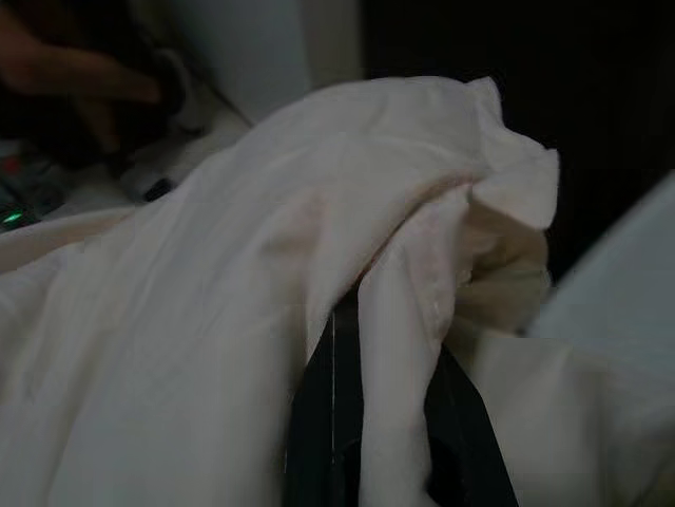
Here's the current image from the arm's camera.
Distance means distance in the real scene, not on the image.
- distance from pixel x=85, y=318 to pixel x=428, y=456? A rough figure will do.
- 160 mm
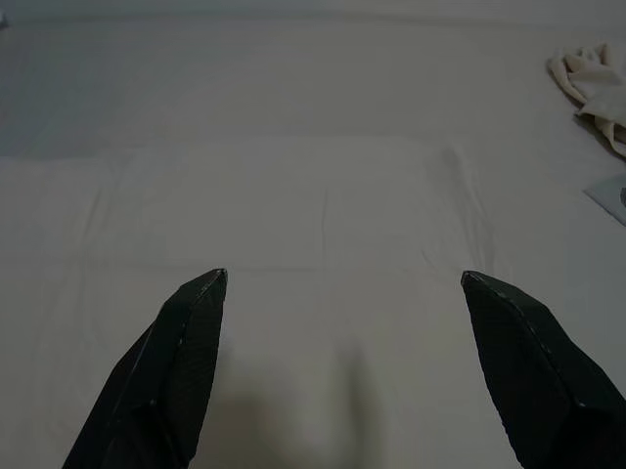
- distance from pixel x=183, y=361 to pixel x=523, y=263? A rough figure will do.
- 420 mm
